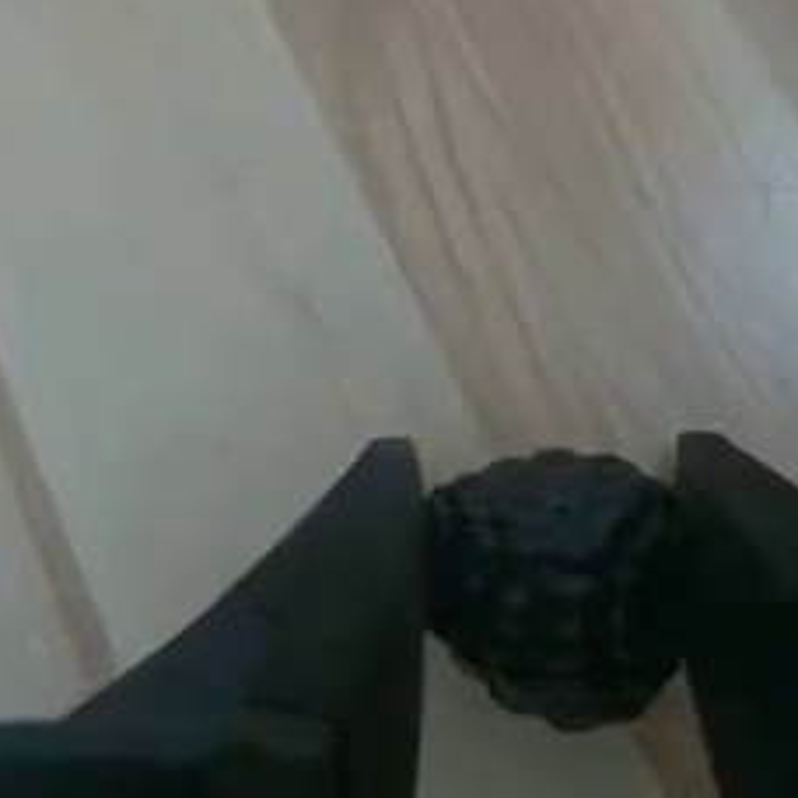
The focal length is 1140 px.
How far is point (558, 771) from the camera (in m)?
0.109
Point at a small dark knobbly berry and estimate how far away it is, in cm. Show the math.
Pixel: (554, 530)
Edges: (558, 453), (558, 726)
Size in pixels = 726 - 453 = 273 px
Actual size ≈ 2.3 cm
Distance = focal length × actual size / size in pixels = 1140 × 2.3 / 273 = 9.6 cm
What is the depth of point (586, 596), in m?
0.093
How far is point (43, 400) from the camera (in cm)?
12.2
